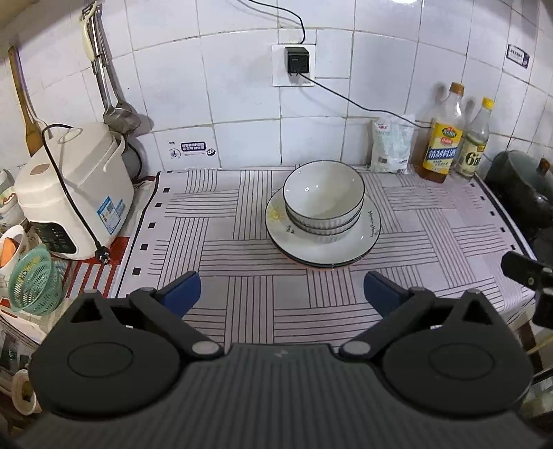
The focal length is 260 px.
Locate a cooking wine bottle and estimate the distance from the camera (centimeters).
[442, 138], 49.0 centimetres
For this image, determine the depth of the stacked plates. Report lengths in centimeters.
43.7 centimetres
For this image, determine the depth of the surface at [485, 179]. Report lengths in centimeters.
65.7 centimetres
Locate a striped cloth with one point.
[221, 221]
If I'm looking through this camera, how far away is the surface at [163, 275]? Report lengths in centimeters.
41.8 centimetres
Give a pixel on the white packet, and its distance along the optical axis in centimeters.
[392, 145], 53.2 centimetres
